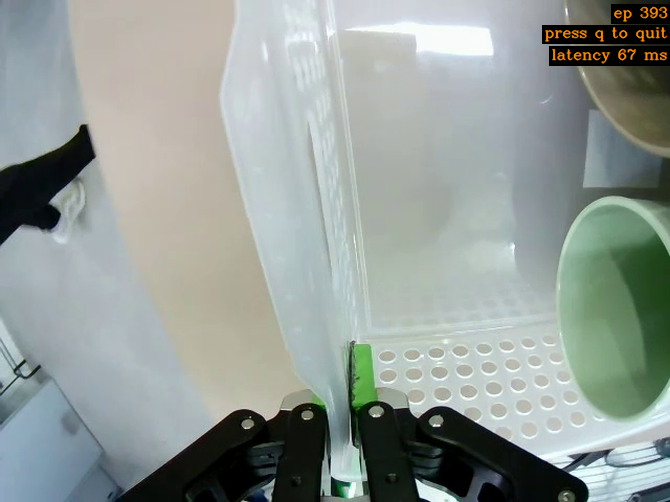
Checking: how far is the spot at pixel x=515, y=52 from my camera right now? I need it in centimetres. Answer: Roughly 14.9 cm.
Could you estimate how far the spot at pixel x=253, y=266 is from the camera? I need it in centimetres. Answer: Roughly 24.2 cm.
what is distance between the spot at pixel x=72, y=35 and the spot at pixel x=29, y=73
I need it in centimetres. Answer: Roughly 182.7 cm.
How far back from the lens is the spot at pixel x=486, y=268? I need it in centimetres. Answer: Roughly 20.7 cm.
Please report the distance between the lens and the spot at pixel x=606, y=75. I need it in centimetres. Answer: Roughly 13.6 cm.
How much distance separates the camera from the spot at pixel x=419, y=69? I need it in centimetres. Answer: Roughly 16.3 cm.
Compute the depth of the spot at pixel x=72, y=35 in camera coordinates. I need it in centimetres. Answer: Roughly 19.3 cm.
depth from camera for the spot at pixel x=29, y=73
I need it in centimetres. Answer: Roughly 125.2 cm.
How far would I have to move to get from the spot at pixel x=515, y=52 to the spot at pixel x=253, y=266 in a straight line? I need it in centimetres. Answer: Roughly 19.7 cm.
